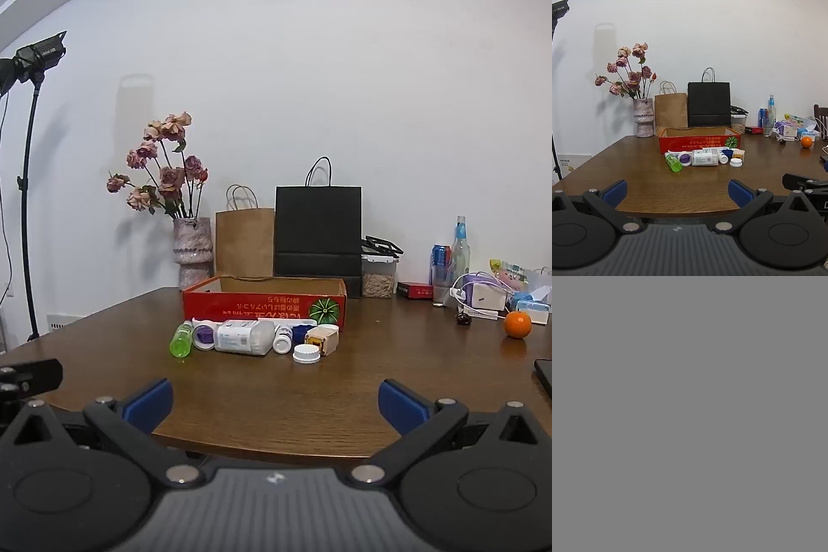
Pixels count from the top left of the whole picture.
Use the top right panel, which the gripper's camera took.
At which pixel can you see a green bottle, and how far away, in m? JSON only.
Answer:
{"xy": [673, 163], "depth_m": 0.462}

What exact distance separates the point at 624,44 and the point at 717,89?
73.6 cm

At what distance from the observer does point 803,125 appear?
33.47 inches

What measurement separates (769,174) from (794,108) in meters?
0.936

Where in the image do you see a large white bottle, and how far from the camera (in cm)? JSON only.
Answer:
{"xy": [704, 157], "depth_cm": 48.2}

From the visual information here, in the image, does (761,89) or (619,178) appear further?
(761,89)

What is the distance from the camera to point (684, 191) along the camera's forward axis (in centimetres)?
35.5

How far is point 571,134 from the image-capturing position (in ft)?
3.429

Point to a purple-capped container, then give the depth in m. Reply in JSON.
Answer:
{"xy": [685, 158], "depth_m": 0.500}

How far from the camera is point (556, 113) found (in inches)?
39.20

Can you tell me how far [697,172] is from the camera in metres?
0.457

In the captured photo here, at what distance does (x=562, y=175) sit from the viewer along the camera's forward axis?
3.634ft

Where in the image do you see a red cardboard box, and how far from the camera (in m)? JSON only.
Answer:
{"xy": [698, 144], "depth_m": 0.614}

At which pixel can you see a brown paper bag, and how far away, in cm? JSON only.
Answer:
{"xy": [671, 110], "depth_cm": 97.4}

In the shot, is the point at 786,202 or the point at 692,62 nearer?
the point at 786,202

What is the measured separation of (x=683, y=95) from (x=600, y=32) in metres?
0.852

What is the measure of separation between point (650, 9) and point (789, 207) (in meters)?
1.312

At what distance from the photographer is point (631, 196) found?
326mm

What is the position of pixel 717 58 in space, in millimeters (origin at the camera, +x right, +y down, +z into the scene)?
(191, -536, 967)

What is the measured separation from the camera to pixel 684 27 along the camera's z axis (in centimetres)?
91.0

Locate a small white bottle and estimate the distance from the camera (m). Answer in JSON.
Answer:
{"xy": [722, 157], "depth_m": 0.506}

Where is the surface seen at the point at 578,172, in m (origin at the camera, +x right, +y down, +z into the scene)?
(-0.374, 0.116, 0.431)

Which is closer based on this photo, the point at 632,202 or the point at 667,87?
the point at 632,202
